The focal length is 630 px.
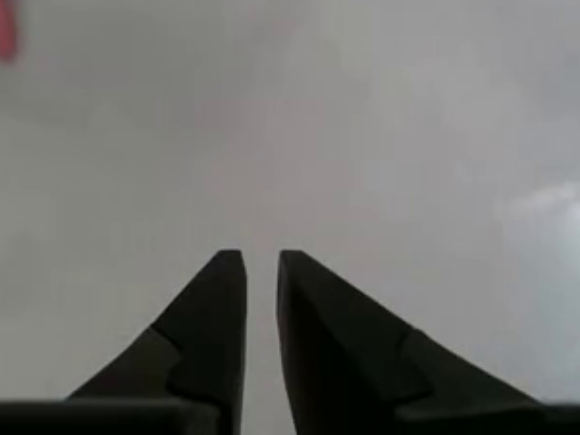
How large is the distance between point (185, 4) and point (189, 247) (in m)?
0.17

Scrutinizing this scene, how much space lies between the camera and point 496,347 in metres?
0.29

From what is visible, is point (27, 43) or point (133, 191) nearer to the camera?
point (133, 191)

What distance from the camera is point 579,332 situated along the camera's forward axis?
0.28 meters

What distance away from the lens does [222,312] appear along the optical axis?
79mm

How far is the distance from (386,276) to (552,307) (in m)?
0.07

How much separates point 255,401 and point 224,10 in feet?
0.77

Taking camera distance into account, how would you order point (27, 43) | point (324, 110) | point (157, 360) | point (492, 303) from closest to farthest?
point (157, 360)
point (492, 303)
point (324, 110)
point (27, 43)

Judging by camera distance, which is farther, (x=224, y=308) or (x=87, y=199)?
(x=87, y=199)

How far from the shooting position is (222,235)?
33.8cm

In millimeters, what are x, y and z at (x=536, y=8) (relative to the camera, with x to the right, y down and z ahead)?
(123, -106, 322)

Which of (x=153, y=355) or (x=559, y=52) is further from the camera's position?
(x=559, y=52)

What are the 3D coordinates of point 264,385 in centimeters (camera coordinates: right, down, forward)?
(-1.3, 8.2, 31.0)

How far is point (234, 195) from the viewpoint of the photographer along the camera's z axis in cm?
34.3

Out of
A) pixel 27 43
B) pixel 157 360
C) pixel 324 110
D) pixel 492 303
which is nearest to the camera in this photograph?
pixel 157 360

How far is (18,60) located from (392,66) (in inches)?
10.70

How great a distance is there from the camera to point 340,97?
341mm

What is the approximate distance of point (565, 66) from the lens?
310 mm

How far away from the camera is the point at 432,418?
5.8 cm

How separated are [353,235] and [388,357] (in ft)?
0.81

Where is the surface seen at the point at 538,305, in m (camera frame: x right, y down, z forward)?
(0.105, 0.037, 0.285)

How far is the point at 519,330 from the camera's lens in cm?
28.5

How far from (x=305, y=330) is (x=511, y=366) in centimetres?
21.9
